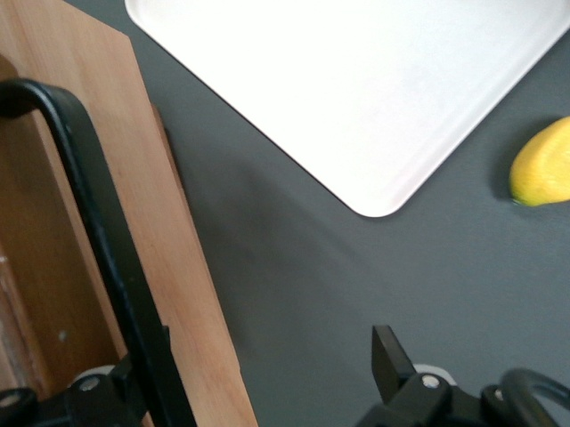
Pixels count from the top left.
TCP vertical move in camera frame for the handle near x=22, y=95: up
sideways alignment to the handle near x=22, y=95 (inches): 2.9 left
